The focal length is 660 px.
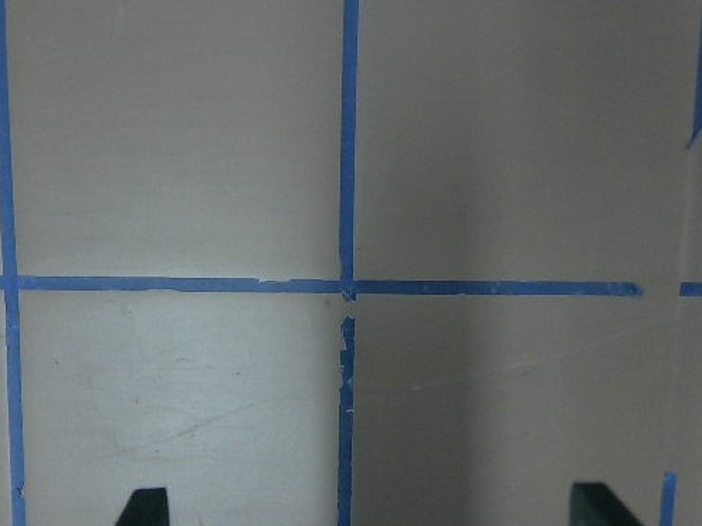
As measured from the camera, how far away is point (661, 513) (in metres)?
0.50

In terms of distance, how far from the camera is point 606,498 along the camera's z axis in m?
0.14

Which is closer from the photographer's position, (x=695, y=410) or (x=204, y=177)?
(x=204, y=177)

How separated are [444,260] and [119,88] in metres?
0.26

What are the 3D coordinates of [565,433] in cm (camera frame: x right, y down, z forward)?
(15.6, 12.4, 48.9)

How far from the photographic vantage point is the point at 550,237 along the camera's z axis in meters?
0.47

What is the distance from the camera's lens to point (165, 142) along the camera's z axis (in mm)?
451

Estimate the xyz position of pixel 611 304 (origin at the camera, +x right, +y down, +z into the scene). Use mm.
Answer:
(185, 29, 479)

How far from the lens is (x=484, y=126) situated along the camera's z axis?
461 mm

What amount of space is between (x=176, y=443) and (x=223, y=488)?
0.05m

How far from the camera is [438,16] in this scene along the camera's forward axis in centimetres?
45.1

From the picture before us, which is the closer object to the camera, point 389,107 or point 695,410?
point 389,107

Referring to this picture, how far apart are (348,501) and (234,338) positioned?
0.486 feet

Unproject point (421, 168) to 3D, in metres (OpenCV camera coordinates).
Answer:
(0.049, -0.066, 0.462)

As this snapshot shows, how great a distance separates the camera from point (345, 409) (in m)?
0.48

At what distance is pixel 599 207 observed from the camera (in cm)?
47.1

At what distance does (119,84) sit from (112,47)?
0.082ft

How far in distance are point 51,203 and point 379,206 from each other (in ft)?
0.76

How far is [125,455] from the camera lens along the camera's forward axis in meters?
0.47

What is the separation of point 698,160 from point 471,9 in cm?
19.0
